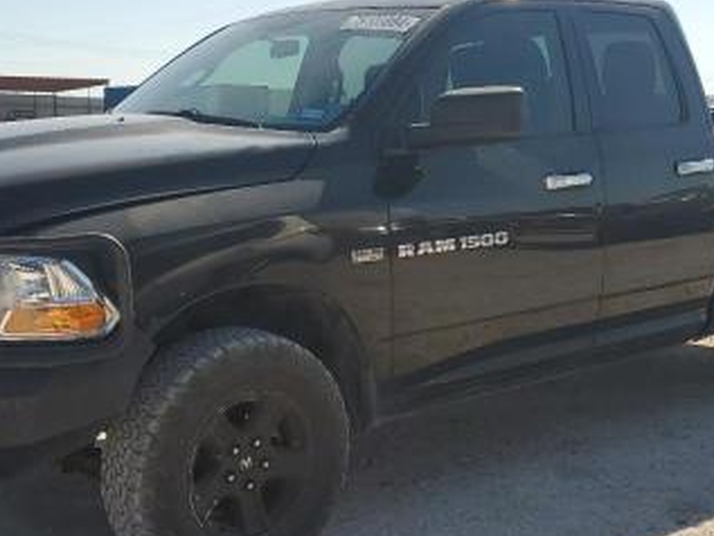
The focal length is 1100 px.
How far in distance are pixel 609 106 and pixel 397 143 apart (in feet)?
4.18

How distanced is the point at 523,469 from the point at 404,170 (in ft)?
4.99

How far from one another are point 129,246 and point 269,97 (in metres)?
1.29

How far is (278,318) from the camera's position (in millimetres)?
3562

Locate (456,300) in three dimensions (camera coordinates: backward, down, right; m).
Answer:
(-3.92, 0.12, 0.35)

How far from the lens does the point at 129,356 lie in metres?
3.03

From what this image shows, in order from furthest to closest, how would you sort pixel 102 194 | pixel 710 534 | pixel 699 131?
pixel 699 131
pixel 710 534
pixel 102 194

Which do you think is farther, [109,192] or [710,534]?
[710,534]

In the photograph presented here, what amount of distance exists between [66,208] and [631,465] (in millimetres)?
2703

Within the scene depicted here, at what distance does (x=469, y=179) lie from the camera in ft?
12.9

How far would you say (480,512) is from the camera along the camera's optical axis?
4.06 meters

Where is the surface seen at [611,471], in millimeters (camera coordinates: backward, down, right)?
(-4519, 833, 1039)

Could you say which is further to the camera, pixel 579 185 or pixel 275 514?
pixel 579 185

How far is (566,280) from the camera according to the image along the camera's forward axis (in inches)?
170

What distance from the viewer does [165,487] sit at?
123 inches

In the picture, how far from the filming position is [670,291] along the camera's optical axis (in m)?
4.84

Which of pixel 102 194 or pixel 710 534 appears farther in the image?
pixel 710 534

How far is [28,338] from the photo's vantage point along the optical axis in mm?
2898

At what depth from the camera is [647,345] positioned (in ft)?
15.7

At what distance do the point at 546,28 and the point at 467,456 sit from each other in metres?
1.81

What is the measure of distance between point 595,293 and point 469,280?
0.76 metres

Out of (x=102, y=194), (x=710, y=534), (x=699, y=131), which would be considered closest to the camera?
(x=102, y=194)

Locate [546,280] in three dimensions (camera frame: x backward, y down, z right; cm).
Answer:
(-422, 5, 72)
